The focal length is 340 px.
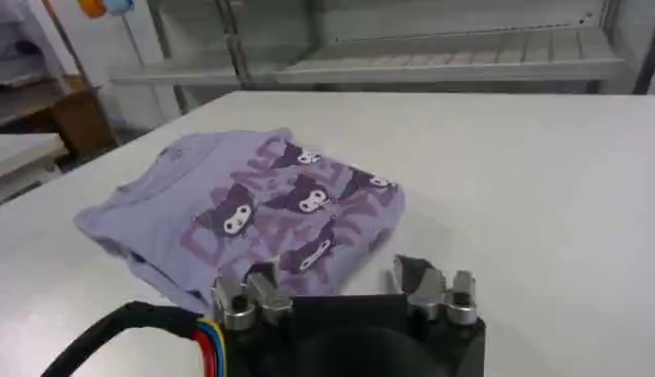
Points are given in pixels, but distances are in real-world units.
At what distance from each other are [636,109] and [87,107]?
3383 millimetres

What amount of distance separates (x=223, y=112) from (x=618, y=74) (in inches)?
31.31

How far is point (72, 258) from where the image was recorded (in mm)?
316

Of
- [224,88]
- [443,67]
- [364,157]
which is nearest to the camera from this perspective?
[364,157]

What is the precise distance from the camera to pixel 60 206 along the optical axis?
411mm

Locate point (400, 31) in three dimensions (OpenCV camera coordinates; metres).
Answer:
(0.248, -0.586, 1.210)

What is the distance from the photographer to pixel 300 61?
120.2cm

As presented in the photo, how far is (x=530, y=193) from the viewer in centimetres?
28.6

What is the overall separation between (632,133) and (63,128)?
3.377 metres

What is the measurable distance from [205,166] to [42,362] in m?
0.191

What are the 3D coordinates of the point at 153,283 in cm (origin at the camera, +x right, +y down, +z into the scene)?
(-13.9, 6.9, 26.3)

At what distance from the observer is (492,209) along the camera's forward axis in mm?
277

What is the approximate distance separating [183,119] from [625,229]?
642 mm

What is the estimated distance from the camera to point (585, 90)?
96.2 centimetres

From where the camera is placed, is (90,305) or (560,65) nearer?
(90,305)

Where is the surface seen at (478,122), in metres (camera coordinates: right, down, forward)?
(0.181, -0.089, 0.416)

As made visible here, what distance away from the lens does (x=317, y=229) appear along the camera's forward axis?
0.813 feet

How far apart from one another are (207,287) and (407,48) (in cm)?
105.6

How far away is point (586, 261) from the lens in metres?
0.219

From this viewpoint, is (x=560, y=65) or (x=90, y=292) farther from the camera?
(x=560, y=65)

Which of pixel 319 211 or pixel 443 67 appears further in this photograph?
pixel 443 67

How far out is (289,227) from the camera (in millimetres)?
257

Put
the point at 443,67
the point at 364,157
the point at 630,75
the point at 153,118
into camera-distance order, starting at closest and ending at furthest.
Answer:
the point at 364,157
the point at 630,75
the point at 443,67
the point at 153,118
